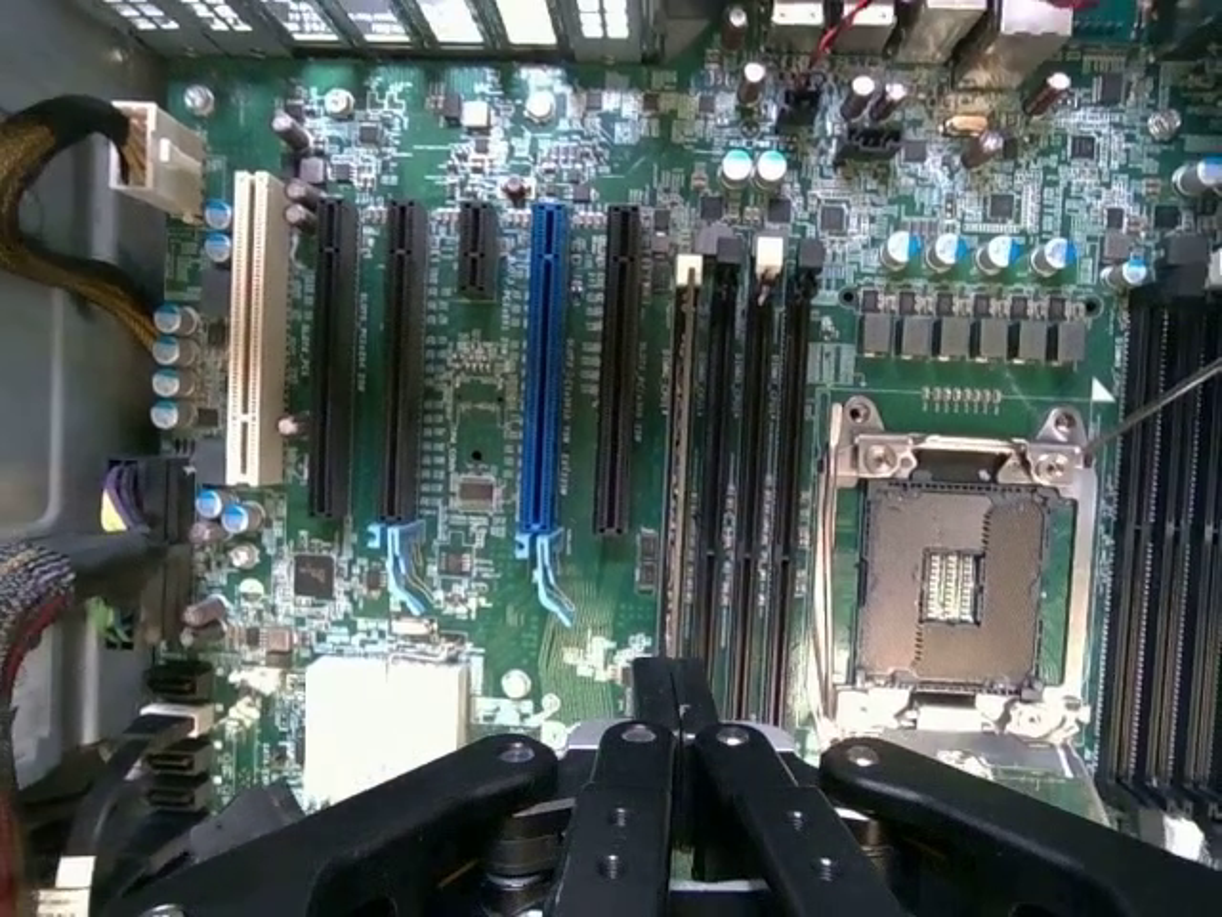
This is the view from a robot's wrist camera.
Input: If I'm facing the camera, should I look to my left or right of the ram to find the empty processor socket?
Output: Left
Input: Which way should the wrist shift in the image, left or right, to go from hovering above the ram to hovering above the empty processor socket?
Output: Right
